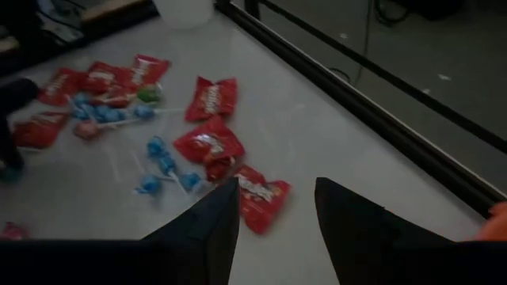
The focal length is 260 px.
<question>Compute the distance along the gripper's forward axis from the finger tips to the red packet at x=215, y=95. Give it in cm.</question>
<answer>29.0 centimetres from the fingertips.</answer>
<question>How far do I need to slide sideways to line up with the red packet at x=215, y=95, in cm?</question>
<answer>7.1 centimetres to the left, roughly.</answer>
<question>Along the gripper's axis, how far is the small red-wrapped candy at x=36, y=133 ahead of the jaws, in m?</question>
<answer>Around 0.267 metres to go.</answer>
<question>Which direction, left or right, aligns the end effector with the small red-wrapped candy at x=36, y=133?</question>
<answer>Easy: left.</answer>
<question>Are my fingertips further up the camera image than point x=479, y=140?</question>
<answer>No.</answer>
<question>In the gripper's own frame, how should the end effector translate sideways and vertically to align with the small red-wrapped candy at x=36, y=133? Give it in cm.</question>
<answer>Go 34.0 centimetres to the left and 6.4 centimetres down.</answer>
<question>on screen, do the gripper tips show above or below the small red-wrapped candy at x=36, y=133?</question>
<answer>In the camera image, the gripper tips are below the small red-wrapped candy at x=36, y=133.</answer>
